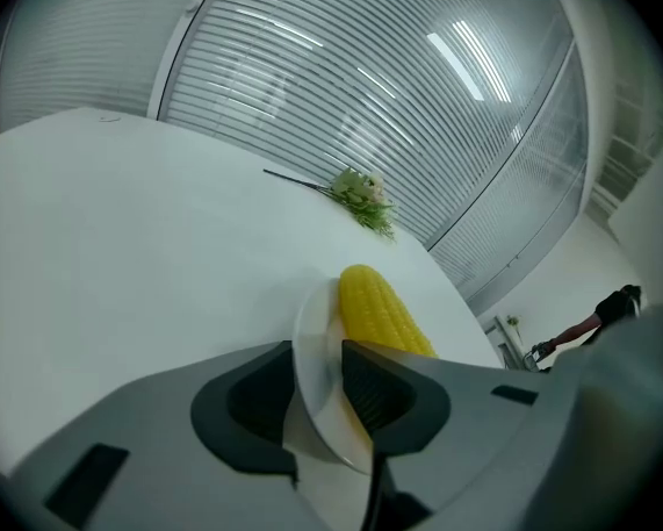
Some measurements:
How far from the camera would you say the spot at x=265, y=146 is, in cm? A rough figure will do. Approximately 37 cm.
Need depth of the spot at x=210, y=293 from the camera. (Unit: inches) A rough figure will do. 4 in.
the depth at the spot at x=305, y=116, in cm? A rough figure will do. About 35 cm.
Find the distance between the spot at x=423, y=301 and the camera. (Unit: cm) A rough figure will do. I'd estimate 29 cm.
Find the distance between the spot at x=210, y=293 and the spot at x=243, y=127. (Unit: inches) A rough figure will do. Best guess: 17 in.
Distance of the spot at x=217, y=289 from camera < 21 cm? yes
